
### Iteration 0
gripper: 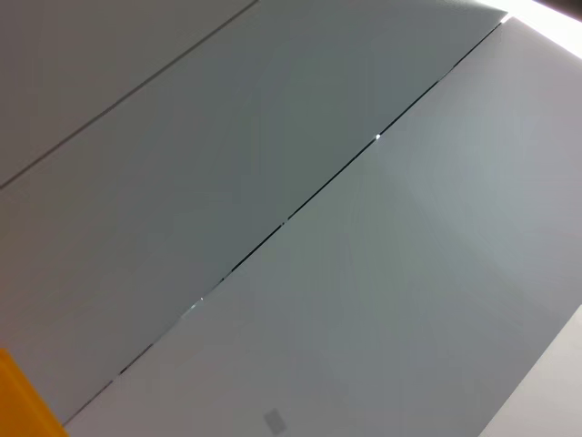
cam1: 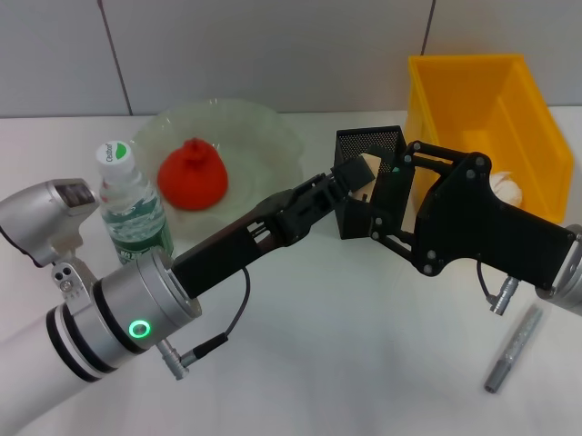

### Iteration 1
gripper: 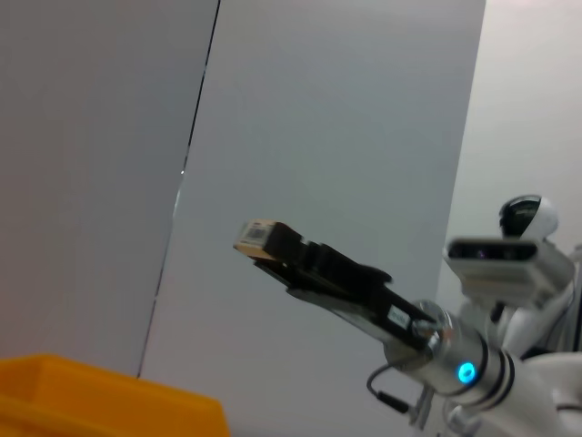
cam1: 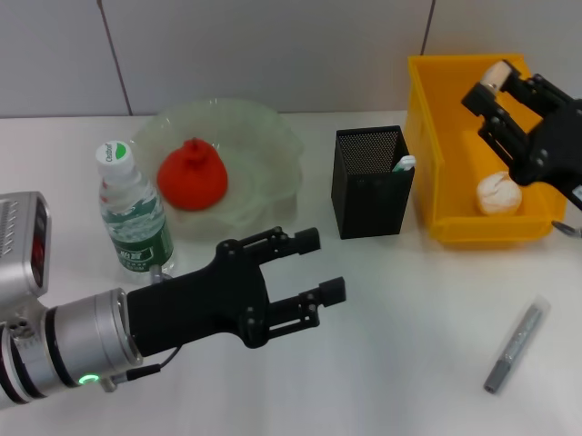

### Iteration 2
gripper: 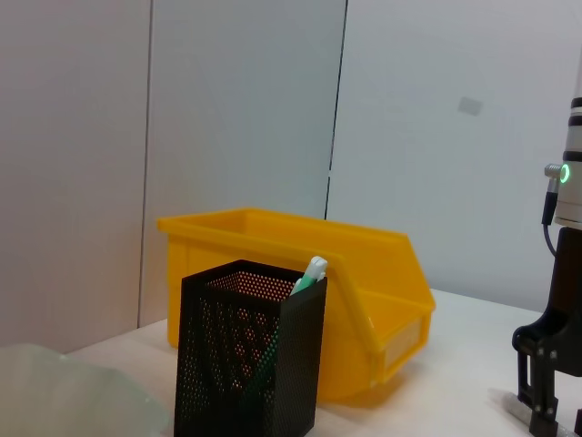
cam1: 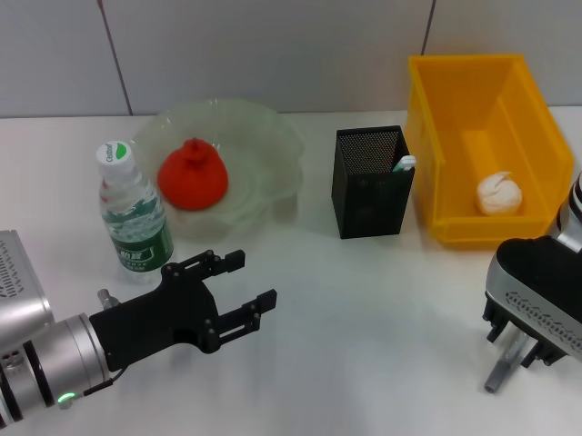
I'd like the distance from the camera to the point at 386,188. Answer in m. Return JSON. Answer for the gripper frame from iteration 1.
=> {"estimate_m": 0.808}
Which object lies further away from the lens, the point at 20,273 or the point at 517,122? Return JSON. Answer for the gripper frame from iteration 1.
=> {"estimate": "point at 517,122"}
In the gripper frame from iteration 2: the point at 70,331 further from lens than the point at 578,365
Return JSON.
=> {"estimate": true}
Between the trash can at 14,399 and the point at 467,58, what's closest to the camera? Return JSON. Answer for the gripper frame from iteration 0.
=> {"estimate": "trash can at 14,399"}
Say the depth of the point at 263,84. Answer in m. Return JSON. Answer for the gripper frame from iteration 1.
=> {"estimate_m": 0.859}
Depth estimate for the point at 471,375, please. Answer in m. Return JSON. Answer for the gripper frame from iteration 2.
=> {"estimate_m": 0.513}
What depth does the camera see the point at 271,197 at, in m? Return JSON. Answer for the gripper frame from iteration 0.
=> {"estimate_m": 0.798}
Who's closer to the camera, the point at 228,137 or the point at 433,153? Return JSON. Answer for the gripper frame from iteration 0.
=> {"estimate": "point at 228,137"}
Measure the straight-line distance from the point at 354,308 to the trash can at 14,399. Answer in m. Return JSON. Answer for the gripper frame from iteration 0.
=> {"estimate_m": 0.485}
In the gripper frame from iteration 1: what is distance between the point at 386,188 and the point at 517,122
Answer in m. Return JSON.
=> {"estimate_m": 0.335}
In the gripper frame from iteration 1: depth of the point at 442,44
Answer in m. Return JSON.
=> {"estimate_m": 0.829}
